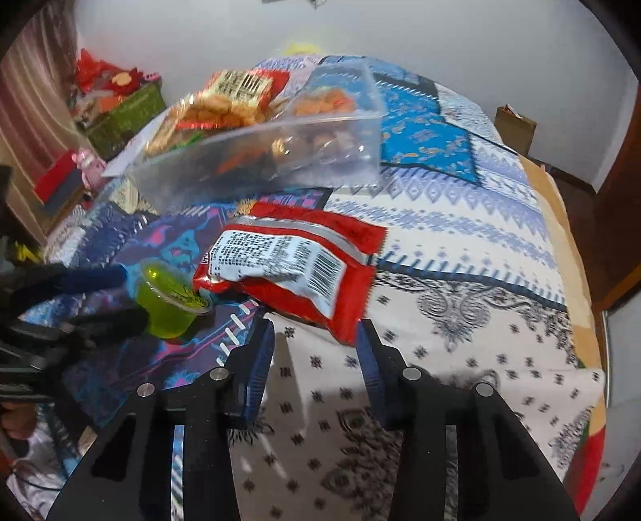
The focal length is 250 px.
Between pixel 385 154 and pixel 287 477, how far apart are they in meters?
0.272

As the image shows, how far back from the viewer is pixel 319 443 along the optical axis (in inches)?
3.99

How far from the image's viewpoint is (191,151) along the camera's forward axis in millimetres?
178

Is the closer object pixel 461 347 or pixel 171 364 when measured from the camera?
pixel 461 347

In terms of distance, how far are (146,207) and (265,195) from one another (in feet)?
0.579

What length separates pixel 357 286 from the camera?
0.457 ft

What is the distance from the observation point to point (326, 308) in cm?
12.8

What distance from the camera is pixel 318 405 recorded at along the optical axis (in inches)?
4.40

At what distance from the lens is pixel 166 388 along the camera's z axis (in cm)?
12.2

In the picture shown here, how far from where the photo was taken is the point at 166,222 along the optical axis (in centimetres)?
23.0

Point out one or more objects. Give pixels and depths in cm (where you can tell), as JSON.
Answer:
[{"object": "cup", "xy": [170, 302], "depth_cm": 13.3}, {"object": "cardboard box", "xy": [514, 128]}, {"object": "red snack packet", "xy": [296, 261], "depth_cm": 13.4}]

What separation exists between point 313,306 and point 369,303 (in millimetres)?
34

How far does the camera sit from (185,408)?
0.058 meters

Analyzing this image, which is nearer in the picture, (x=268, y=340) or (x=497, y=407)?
(x=497, y=407)

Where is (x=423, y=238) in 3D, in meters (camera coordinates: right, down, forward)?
(0.076, -0.016, 0.175)

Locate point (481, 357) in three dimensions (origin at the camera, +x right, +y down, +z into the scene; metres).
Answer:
(0.085, 0.050, 0.104)

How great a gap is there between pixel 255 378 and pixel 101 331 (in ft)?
0.265

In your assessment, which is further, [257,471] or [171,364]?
[171,364]
